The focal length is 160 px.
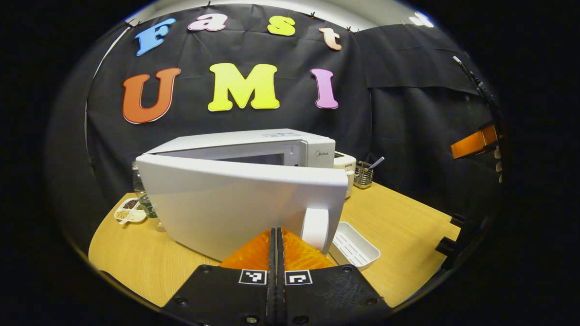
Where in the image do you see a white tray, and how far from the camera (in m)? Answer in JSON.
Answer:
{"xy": [356, 245], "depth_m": 0.271}

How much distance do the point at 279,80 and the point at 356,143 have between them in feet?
2.162

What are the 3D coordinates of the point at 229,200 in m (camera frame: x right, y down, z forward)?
(-0.061, 0.044, 0.145)

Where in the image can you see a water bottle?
[142,199]

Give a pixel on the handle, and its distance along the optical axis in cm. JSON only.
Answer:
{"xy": [315, 227], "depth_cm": 11.9}

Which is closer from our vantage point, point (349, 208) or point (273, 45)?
point (349, 208)

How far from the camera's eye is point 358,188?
0.573 metres

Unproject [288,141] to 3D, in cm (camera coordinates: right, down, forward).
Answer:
(-0.2, -4.7, 30.3)

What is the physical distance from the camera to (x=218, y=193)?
144 millimetres

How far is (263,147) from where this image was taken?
286mm

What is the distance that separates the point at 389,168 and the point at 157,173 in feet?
3.778

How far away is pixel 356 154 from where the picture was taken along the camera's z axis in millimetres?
995

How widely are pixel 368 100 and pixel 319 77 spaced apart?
43.4 cm

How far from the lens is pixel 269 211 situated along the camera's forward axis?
14.4 cm

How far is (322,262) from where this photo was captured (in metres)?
0.080

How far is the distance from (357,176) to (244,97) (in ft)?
2.097

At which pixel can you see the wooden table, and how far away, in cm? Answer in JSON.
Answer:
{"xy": [399, 213], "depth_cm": 38.3}

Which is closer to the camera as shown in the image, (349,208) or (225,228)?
(225,228)

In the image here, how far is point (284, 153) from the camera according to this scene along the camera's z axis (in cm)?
30.9

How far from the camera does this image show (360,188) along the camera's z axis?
568 millimetres

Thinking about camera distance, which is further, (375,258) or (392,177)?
(392,177)

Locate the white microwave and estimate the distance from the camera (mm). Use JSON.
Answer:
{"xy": [282, 143], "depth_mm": 299}
